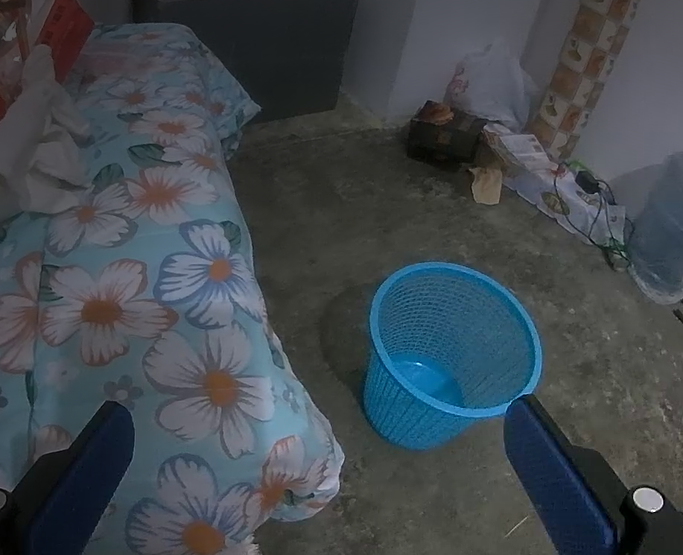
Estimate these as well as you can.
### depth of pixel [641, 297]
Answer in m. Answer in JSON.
{"answer_m": 1.078}

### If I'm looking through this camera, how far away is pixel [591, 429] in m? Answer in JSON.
{"answer_m": 0.778}

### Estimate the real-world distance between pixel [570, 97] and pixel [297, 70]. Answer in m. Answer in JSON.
{"answer_m": 0.814}

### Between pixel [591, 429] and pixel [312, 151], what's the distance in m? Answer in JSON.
{"answer_m": 0.966}

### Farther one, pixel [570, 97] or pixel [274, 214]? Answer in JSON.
{"answer": "pixel [570, 97]"}

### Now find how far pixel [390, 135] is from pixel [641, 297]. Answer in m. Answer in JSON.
{"answer_m": 0.882}

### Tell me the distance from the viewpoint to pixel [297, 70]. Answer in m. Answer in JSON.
{"answer_m": 1.204}

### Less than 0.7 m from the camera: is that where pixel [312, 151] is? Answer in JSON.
{"answer": false}

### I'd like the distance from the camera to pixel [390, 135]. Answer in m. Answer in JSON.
{"answer_m": 1.356}

